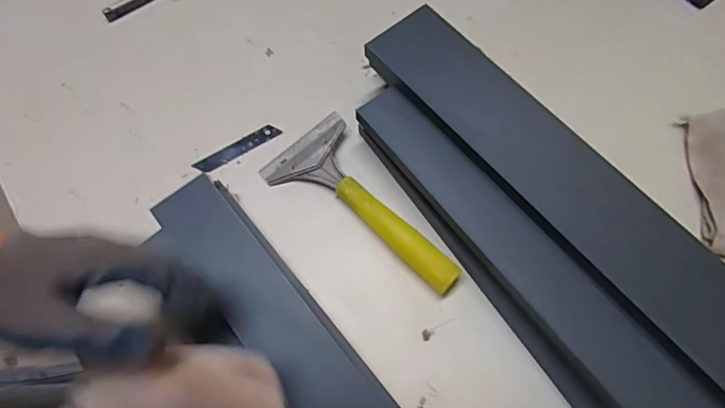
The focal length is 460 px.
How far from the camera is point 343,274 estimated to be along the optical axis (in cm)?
42.2

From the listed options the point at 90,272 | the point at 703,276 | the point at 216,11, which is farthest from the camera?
the point at 216,11

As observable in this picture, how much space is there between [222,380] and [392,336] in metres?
0.163

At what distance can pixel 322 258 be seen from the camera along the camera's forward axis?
0.429m

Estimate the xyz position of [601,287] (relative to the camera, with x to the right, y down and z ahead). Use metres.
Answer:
(0.204, 0.071, 0.391)

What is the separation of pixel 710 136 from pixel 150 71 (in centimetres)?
60.7

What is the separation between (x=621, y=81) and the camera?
0.501m

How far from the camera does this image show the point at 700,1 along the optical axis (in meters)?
0.534

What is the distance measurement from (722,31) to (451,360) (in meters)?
0.486

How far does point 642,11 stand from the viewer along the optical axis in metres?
0.533

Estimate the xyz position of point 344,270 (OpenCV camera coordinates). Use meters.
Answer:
(-0.017, 0.062, 0.424)

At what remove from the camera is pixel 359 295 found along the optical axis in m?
0.417

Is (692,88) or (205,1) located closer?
(692,88)

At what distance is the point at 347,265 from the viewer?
425 millimetres

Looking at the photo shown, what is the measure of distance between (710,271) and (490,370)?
0.189 metres

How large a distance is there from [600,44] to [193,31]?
0.476 meters

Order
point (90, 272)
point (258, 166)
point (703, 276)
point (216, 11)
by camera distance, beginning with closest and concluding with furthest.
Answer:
point (90, 272), point (703, 276), point (258, 166), point (216, 11)

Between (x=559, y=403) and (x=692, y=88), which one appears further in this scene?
(x=692, y=88)

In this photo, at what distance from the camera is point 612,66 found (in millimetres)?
506

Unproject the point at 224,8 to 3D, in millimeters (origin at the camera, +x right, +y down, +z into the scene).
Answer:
(-168, -238, 558)

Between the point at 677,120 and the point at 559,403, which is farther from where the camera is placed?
the point at 677,120

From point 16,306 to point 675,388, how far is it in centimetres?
45.3

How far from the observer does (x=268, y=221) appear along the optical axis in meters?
0.449
